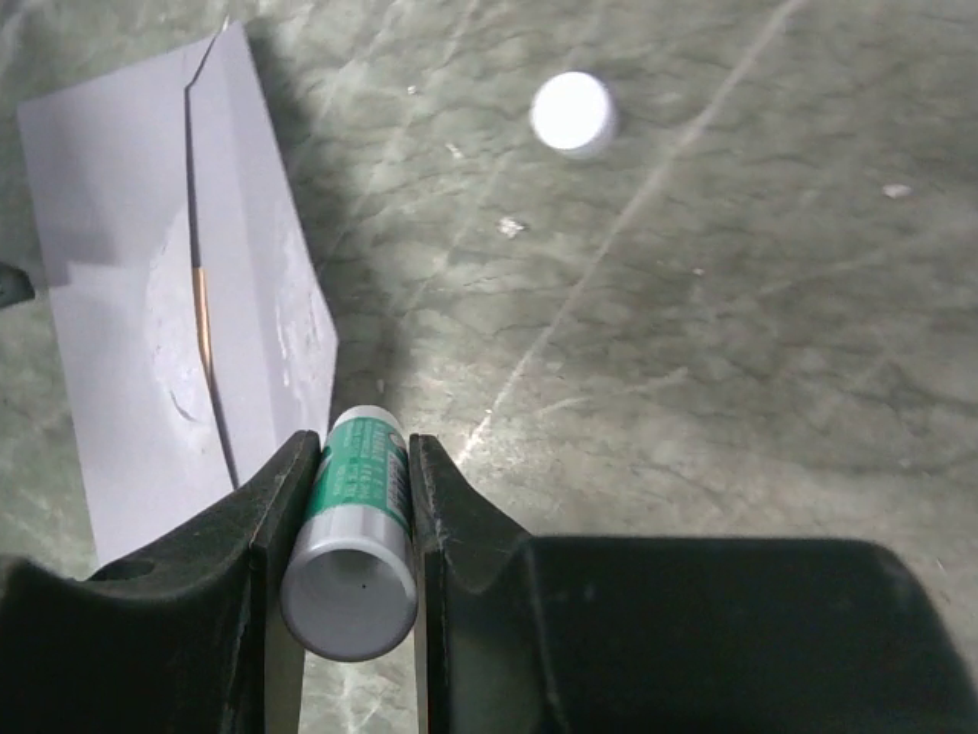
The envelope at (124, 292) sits 10.7 inches from the camera.
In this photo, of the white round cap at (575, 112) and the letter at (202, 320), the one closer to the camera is the white round cap.
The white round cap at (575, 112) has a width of 0.9 inches.
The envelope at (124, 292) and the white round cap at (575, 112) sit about 7.5 inches from each other.
